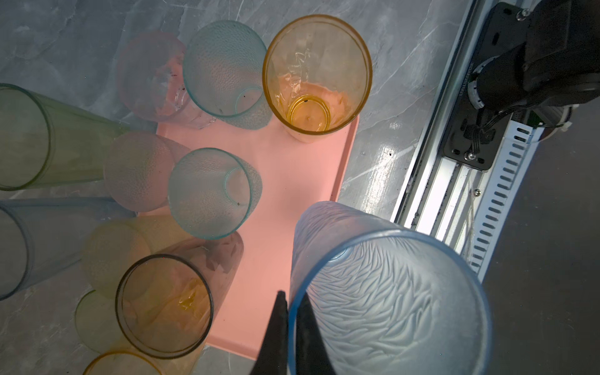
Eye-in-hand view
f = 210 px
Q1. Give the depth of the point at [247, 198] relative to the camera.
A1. approximately 19.2 cm

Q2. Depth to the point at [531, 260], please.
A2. approximately 30.0 cm

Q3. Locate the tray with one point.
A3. [292, 168]

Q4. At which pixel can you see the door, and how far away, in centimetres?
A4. I can't tell, because I don't see any door.

